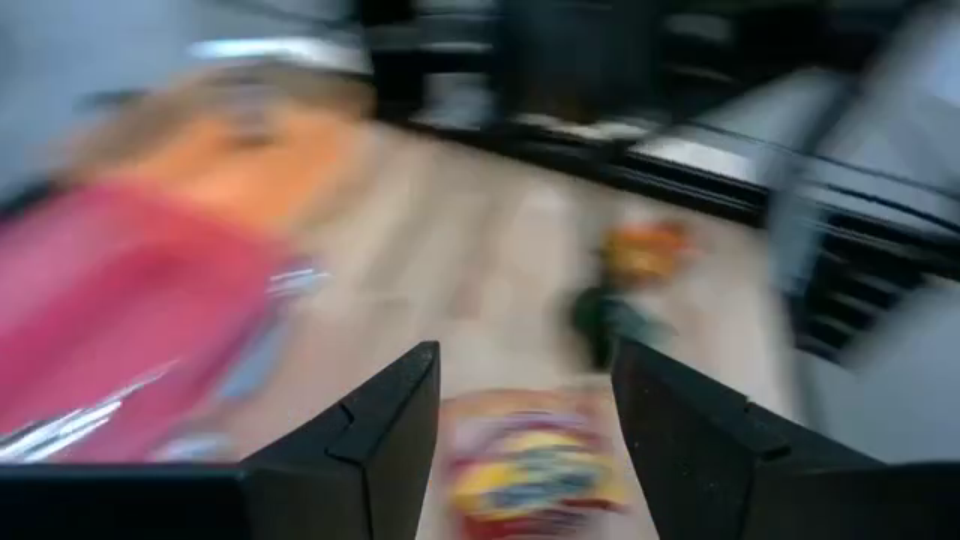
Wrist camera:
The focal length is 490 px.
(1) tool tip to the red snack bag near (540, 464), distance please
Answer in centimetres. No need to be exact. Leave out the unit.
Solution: 23
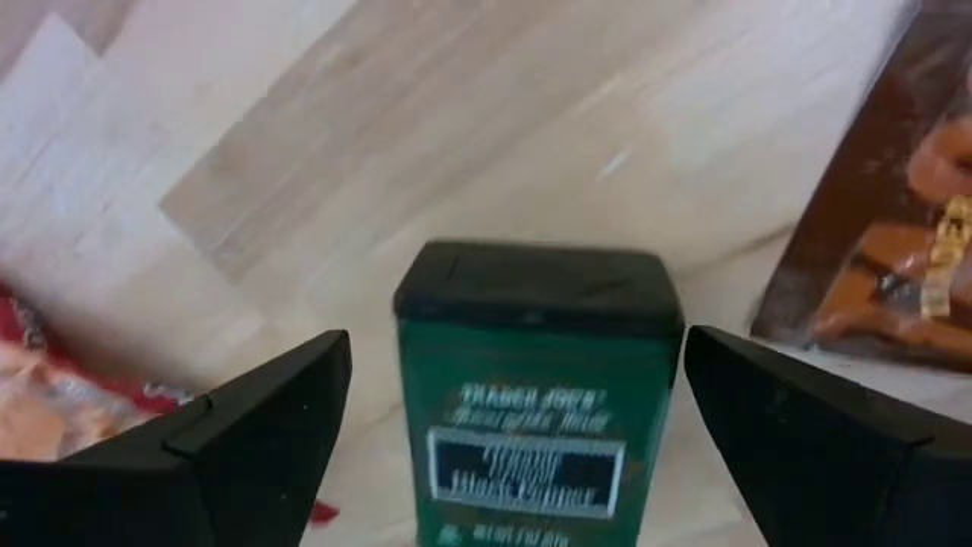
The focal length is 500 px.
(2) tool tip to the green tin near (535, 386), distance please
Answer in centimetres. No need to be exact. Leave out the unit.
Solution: 1
